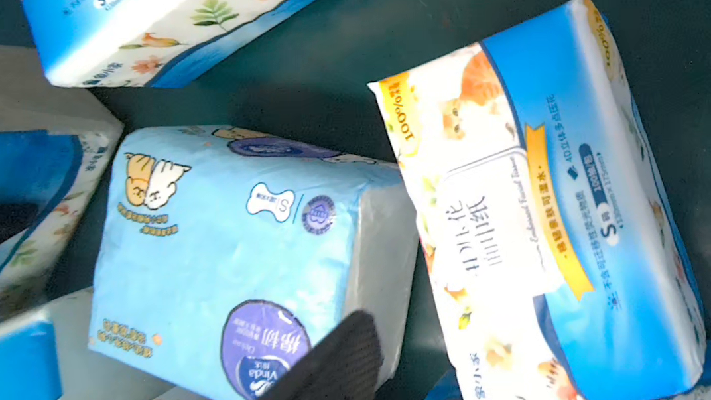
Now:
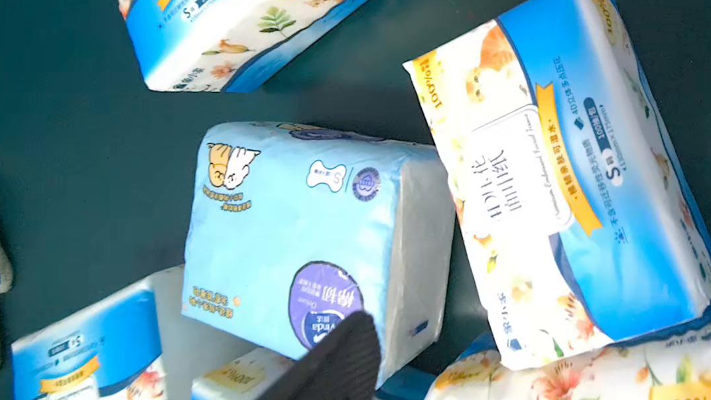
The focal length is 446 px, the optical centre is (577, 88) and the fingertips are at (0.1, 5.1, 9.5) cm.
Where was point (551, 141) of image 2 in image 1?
[539, 190]
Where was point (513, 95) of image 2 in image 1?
[497, 135]
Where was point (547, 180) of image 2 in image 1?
[533, 234]
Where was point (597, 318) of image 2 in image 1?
[582, 386]
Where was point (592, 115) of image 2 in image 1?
[588, 164]
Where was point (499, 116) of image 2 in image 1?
[481, 157]
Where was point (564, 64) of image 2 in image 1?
[558, 103]
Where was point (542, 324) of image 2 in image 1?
[519, 390]
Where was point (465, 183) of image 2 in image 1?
[438, 229]
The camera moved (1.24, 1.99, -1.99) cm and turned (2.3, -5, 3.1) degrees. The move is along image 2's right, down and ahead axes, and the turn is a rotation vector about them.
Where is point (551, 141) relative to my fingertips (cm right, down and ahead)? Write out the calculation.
Same point in image 1: (539, 190)
Lens distortion: small
With the camera's turn undone = (539, 190) rotated by (-2.3, 5, -3.1) degrees = (584, 210)
Shift in y = 210 - 141 = 69 px
Pixels from centre = 210 - 88 = 122 px
Depth = (focal length · move down - pixels from centre · move ahead) / shift = (446 · 1.99 - 122 · (-1.99)) / 69 = (887.54 - (-242.78)) / 69 = 1130.32 / 69 = 16.4 cm
Right of the camera ≈ -1.0 cm
Down from the camera ≈ 1.8 cm
From the fingertips = (right, down, depth) - fingertips = (-1.0, 1.8, 16.4) - (0.1, 5.1, 9.5) = (-1.1, -3.3, 6.9) cm
Is that point where the fingertips would close? no
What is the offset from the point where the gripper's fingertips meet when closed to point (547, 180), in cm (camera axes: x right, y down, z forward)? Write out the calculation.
Same point in image 1: (533, 234)
Lens distortion: small
With the camera's turn undone = (533, 234) rotated by (-2.3, 5, -3.1) degrees = (580, 255)
Shift in y = 255 - 180 = 75 px
Pixels from centre = 255 - 88 = 167 px
Depth = (focal length · move down - pixels from centre · move ahead) / shift = (446 · 1.99 - 167 · (-1.99)) / 75 = (887.54 - (-332.33)) / 75 = 1219.87 / 75 = 16.3 cm
Right of the camera ≈ -1.1 cm
Down from the camera ≈ 3.1 cm
From the fingertips = (right, down, depth) - fingertips = (-1.1, 3.1, 16.3) - (0.1, 5.1, 9.5) = (-1.2, -2.0, 6.8) cm
Is that point where the fingertips would close? no
